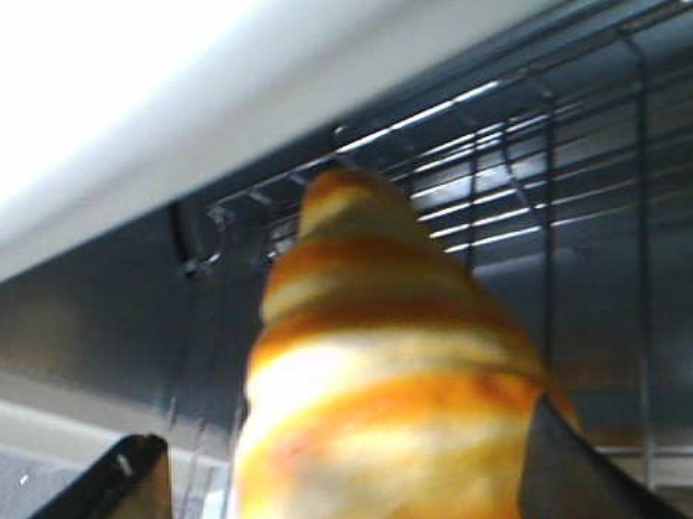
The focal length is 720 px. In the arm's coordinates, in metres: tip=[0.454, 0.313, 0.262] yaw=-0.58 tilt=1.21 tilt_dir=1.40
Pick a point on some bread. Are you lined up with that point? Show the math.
Bread: at (390, 450)
Where the gripper would land if lowered vertically: (398, 503)
Error right in the image ≈ 0.002 m
Error up in the image ≈ 0.008 m
Image right, in the arm's axes = (cos(yaw), sin(yaw)) = (cos(-0.58), sin(-0.58)) = (0.836, -0.548)
Image up, in the arm's axes = (-sin(yaw), cos(yaw)) = (0.548, 0.836)
Move = error right × image right + error up × image up = 0.002 × (0.836, -0.548) + 0.008 × (0.548, 0.836) = (0.006, 0.006) m
New position = tip + move = (0.454, 0.313) + (0.006, 0.006) = (0.460, 0.319) m
Length of the move = √(0.006² + 0.006²) = 0.008 m
Lined up (within 0.02 m)? 0.008 < 0.02, so yes
